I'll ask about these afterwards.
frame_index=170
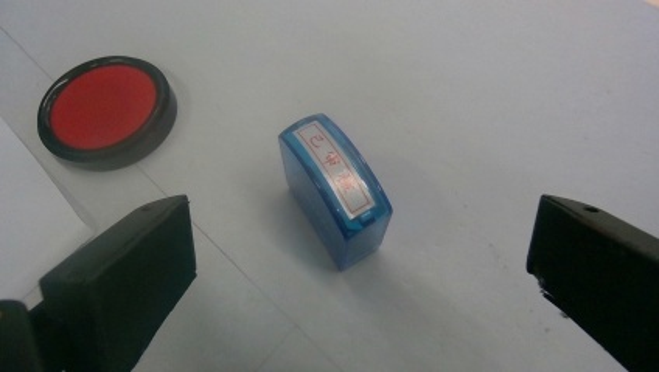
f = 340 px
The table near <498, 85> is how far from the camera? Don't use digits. Twenty centimetres
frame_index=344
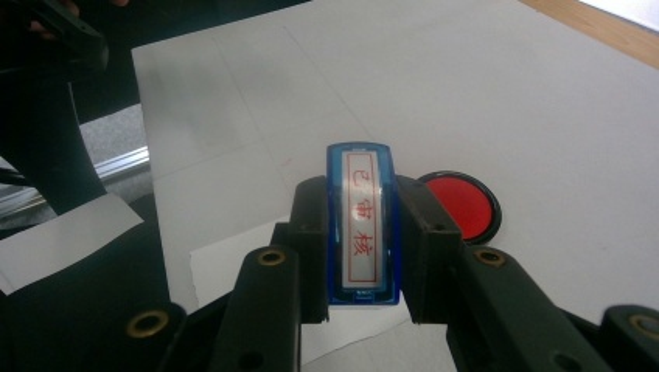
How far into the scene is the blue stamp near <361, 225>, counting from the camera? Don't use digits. Nine centimetres
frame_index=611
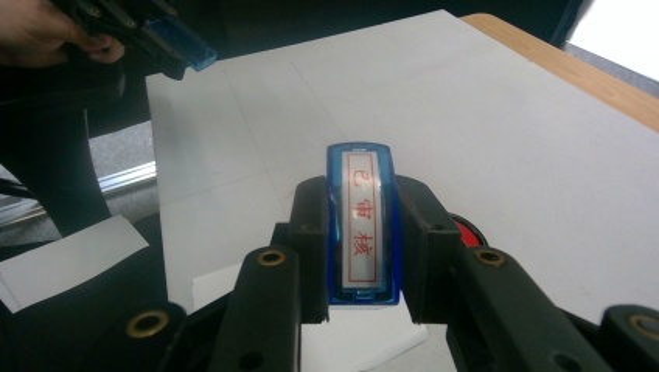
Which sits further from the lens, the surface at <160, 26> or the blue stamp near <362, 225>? The surface at <160, 26>
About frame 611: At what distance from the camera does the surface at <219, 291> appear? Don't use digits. Twenty-six centimetres
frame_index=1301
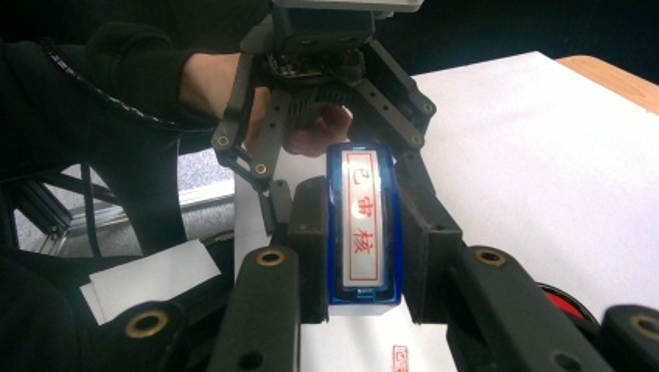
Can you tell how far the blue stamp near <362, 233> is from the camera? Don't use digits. Nine centimetres
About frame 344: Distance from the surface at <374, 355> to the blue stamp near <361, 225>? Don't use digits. Fifteen centimetres
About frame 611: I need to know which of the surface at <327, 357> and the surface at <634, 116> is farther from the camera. The surface at <634, 116>
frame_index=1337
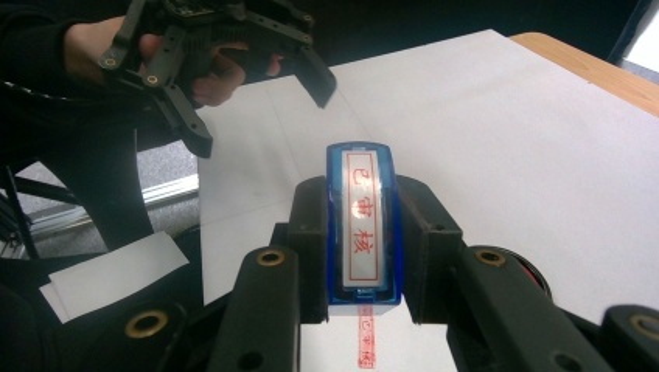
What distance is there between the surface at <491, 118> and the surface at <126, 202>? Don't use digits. Forty-seven centimetres
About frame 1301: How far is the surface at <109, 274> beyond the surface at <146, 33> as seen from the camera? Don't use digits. Four centimetres
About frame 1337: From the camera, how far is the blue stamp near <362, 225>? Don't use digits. Nine centimetres
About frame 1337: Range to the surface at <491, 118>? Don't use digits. Thirty-nine centimetres
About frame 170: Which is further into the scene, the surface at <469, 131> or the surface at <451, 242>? The surface at <469, 131>
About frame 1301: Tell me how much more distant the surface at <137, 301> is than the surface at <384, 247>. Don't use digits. Twenty-one centimetres
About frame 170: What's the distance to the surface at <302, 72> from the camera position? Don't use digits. Twenty centimetres
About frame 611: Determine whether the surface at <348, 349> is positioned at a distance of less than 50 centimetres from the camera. Yep
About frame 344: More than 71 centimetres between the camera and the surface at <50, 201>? Nope
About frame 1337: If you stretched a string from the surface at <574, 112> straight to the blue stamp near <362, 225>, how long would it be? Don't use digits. Forty-two centimetres
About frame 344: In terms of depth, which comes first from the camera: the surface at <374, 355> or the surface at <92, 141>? The surface at <374, 355>
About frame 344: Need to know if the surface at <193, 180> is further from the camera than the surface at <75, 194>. Nope
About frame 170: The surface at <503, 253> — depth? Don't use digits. Sixteen centimetres
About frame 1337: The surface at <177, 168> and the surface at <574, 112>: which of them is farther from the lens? The surface at <177, 168>
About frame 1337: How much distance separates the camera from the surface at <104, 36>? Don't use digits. Twenty-four centimetres
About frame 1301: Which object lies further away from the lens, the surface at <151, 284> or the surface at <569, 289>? The surface at <151, 284>
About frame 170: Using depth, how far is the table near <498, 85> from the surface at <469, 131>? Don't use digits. Four centimetres
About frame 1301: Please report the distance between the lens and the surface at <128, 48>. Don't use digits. Twenty-seven centimetres
